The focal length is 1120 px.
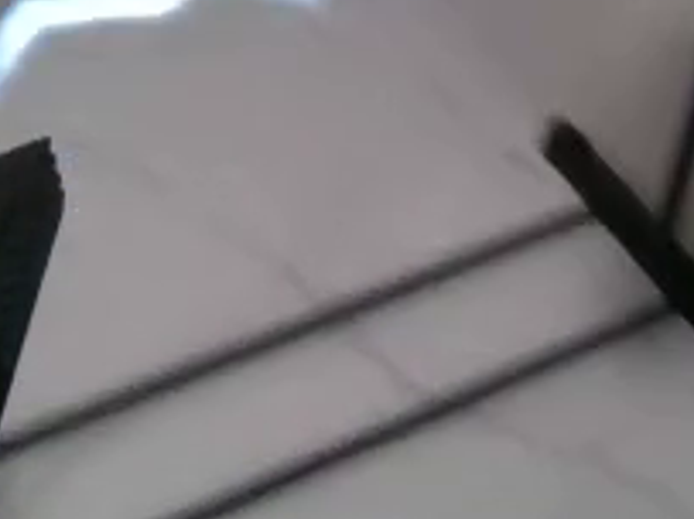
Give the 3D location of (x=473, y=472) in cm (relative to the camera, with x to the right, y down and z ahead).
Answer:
(12.0, 19.8, 103.8)

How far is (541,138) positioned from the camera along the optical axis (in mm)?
1312

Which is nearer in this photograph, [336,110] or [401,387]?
[401,387]

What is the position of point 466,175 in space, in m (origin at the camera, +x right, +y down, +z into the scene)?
(0.141, -0.098, 1.275)

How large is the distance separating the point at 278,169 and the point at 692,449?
0.55m

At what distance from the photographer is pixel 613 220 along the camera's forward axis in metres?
1.19

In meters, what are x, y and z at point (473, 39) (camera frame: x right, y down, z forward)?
(0.168, -0.289, 1.432)

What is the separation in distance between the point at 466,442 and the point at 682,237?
1.071 ft

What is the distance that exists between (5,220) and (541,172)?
1118mm

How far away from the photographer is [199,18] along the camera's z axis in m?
1.46

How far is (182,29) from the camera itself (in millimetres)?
1453

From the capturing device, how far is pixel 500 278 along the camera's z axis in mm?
1174

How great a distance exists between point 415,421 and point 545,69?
1.787 ft

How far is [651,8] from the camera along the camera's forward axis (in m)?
1.47

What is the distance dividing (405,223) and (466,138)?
0.16m

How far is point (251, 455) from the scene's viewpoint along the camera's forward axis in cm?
105.4

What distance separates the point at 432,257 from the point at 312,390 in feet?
0.69

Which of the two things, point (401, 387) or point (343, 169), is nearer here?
point (401, 387)

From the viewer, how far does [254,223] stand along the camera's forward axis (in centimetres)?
123.5

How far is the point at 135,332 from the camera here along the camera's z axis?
1.15 m
